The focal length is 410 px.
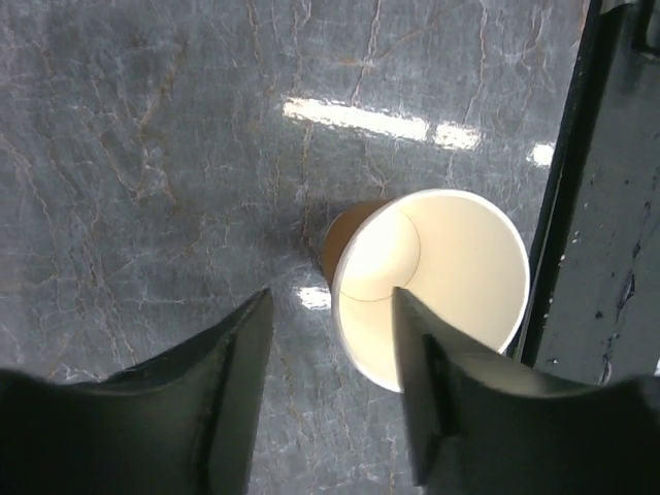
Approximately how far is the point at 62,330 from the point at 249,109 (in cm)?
16.1

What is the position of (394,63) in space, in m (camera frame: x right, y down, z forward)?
(0.034, -0.108, 0.235)

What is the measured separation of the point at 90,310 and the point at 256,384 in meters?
0.158

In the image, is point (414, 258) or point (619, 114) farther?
point (619, 114)

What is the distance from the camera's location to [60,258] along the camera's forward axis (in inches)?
8.51

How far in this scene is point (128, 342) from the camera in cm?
23.3

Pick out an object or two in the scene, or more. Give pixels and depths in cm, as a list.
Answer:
- cup [443,278]: 21.8 cm

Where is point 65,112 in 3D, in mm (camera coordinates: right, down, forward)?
(-138, -69, 204)

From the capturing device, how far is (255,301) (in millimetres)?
131

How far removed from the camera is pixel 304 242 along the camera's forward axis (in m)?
0.244

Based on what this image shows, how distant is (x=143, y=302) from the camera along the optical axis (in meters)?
0.230

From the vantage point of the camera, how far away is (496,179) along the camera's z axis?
0.867 ft

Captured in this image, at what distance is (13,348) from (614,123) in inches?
15.70

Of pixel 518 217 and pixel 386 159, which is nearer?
pixel 386 159

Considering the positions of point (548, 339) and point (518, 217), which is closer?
point (518, 217)

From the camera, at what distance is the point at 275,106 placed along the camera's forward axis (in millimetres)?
226

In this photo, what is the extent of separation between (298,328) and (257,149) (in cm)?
11.1

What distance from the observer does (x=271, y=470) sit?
0.269 meters
